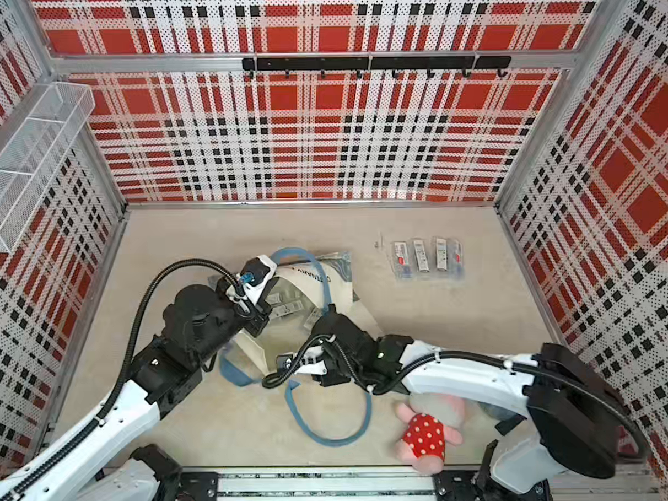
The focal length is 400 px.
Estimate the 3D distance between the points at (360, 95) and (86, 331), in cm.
89.0
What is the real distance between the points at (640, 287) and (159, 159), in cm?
116.9
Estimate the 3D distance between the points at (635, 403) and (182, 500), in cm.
89.4
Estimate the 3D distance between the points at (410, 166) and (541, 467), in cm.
84.6
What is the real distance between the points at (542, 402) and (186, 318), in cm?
42.3
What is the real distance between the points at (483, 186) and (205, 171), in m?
0.838
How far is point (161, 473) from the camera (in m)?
0.645
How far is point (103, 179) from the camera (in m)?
1.151
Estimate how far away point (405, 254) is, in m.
1.094
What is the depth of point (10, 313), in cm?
80.6
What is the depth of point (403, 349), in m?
0.604
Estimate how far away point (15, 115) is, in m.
0.805
